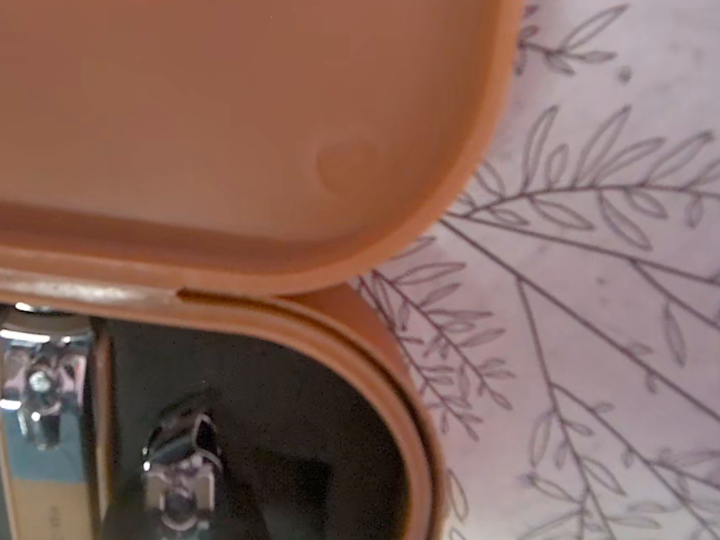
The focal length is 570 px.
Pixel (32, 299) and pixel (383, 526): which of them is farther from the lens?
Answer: pixel (383, 526)
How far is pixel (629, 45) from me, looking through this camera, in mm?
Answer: ~86mm
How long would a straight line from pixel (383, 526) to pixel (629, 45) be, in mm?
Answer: ~73mm
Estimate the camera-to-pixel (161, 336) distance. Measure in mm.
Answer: ~87mm
